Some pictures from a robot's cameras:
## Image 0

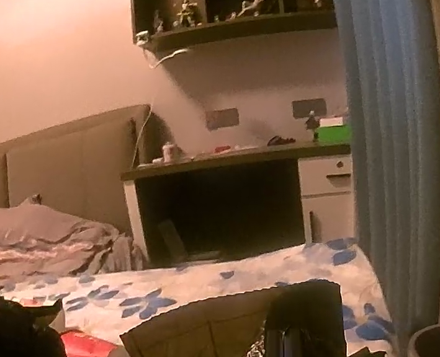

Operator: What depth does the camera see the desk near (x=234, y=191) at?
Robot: approx. 1.8 metres
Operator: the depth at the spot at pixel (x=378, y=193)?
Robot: approx. 1.0 metres
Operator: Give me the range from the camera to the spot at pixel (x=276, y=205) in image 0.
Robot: approx. 1.6 metres
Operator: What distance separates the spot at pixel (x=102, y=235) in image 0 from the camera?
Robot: approx. 1.7 metres
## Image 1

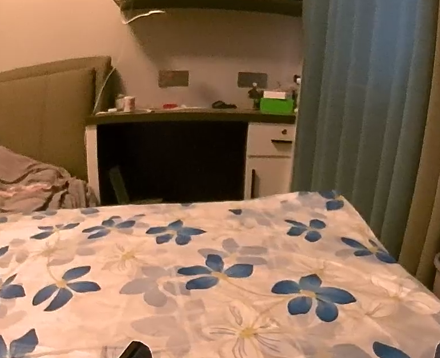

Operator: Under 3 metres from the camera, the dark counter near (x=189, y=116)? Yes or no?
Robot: yes
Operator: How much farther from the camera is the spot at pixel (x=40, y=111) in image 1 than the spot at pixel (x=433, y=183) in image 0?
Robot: 1.2 metres
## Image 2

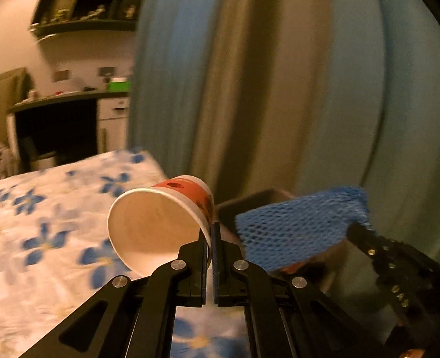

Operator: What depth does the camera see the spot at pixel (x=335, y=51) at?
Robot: approx. 0.3 metres
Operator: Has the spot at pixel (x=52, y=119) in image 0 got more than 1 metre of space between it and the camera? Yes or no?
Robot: yes
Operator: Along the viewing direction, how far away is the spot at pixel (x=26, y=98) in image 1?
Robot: approx. 1.7 metres
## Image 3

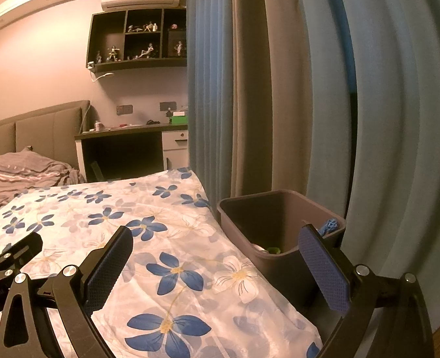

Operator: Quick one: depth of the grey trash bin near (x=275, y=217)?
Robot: approx. 0.6 metres
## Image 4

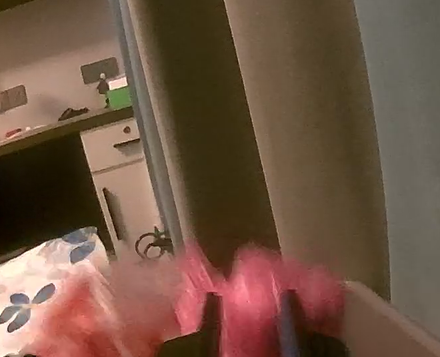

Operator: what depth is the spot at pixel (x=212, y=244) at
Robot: approx. 0.4 metres
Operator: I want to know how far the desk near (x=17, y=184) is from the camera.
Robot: approx. 1.6 metres
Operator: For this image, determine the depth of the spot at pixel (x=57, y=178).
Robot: approx. 1.6 metres
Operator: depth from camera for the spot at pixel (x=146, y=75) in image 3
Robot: approx. 1.8 metres
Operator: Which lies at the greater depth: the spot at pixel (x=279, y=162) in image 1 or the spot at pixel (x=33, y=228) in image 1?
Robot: the spot at pixel (x=279, y=162) in image 1
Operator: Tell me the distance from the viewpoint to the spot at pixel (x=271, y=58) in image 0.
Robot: approx. 2.0 metres
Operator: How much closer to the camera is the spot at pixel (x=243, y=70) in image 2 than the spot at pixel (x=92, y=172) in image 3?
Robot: 1.2 metres
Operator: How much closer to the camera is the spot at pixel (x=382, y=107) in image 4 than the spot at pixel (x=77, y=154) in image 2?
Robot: 0.9 metres
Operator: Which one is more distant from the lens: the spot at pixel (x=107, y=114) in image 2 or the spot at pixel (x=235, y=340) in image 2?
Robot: the spot at pixel (x=107, y=114) in image 2
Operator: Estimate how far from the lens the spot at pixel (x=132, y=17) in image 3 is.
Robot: approx. 1.4 metres
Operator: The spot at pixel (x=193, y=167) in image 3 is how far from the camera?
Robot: approx. 1.5 metres
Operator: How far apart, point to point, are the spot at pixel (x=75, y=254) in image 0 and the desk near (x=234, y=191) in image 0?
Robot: approx. 0.8 metres
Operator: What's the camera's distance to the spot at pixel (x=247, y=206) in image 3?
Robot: approx. 0.5 metres
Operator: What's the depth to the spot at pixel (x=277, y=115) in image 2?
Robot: approx. 0.4 metres
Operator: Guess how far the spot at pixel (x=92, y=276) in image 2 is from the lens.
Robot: approx. 0.2 metres
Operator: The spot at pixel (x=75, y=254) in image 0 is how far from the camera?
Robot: approx. 1.5 metres
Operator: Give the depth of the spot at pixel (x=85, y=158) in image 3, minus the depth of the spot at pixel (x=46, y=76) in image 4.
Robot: -0.4 metres
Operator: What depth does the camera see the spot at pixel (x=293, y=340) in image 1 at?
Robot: approx. 0.3 metres
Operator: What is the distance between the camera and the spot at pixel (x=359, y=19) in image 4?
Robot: approx. 0.2 metres
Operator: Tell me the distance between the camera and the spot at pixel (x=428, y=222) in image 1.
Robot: approx. 0.6 metres
